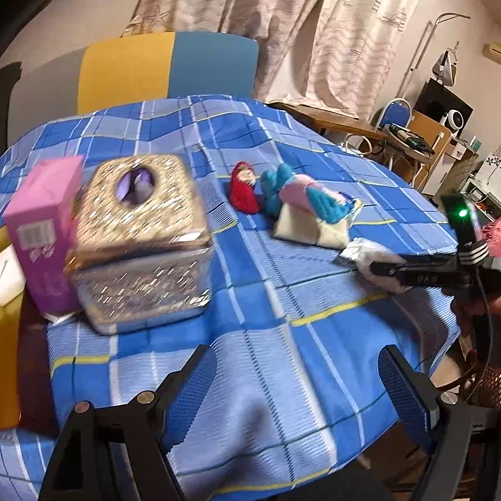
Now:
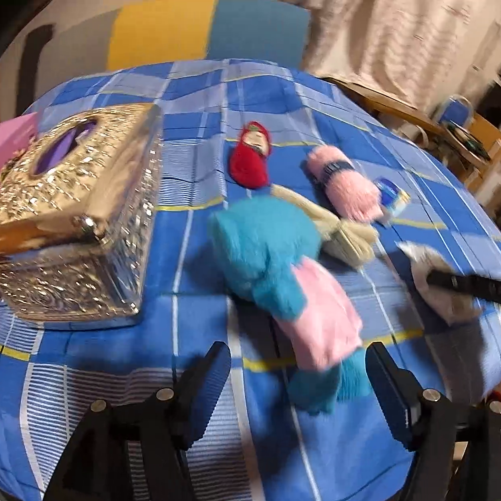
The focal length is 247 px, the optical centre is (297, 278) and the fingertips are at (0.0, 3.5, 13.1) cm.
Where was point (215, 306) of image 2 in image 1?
[258, 290]
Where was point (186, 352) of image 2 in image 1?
[248, 320]
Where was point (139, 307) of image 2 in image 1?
[210, 298]
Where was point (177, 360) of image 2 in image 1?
[245, 326]
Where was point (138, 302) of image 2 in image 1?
[210, 293]
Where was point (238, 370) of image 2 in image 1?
[285, 325]
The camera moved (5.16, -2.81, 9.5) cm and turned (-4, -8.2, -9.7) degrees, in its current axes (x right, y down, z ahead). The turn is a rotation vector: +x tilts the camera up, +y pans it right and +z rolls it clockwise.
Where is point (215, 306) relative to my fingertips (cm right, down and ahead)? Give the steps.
In image 1: (258, 290)
Lens distortion: small
With the camera's turn undone = (258, 290) rotated by (4, 8.2, 9.7) degrees = (294, 269)
Shift in x = 294 - 215 = 79 px
Pixels from centre = 294 - 297 = -3 px
Depth = (focal length · move right - pixels from centre · move ahead) / shift = (247 · 5.16 - (-3) · 9.5) / 79 = (1274.52 - (-28.5)) / 79 = 1303.02 / 79 = 16.5 cm
Right of the camera ≈ -5.7 cm
Down from the camera ≈ 2.0 cm
From the fingertips = (right, down, depth) - fingertips = (-5.7, 2.0, 16.5) - (0.0, 3.5, 13.1) = (-5.7, -1.5, 3.4) cm
If I closed now, would that point be between the fingertips? no
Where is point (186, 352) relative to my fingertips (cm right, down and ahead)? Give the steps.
In image 1: (248, 320)
Lens distortion: too large to triangulate
Depth ≈ 13.8 cm
Right of the camera ≈ -6.9 cm
Down from the camera ≈ 4.6 cm
From the fingertips = (right, down, depth) - fingertips = (-6.9, 4.6, 13.8) - (0.0, 3.5, 13.1) = (-6.9, 1.1, 0.7) cm
If I closed now, would that point be between the fingertips? no
